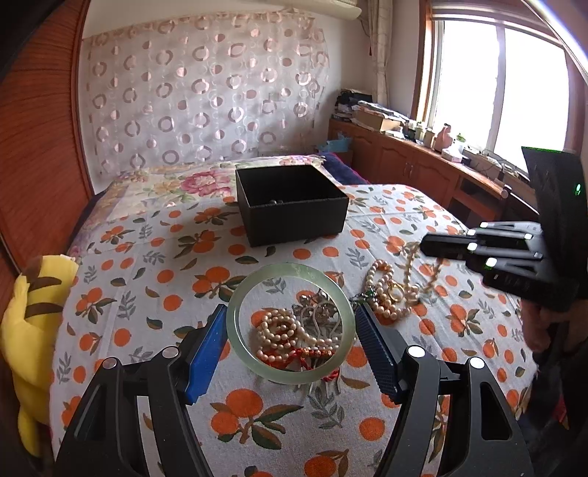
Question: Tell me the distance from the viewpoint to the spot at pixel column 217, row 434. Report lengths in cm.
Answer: That's 11.3cm.

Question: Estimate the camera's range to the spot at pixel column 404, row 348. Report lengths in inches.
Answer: I'd say 3.1in.

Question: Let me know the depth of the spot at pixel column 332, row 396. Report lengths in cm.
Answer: Looks like 14.6cm.

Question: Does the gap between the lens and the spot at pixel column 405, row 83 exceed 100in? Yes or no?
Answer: no

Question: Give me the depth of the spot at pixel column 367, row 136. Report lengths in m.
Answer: About 1.686m from the camera.

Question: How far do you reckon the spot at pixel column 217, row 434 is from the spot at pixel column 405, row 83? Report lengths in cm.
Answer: 242.5cm

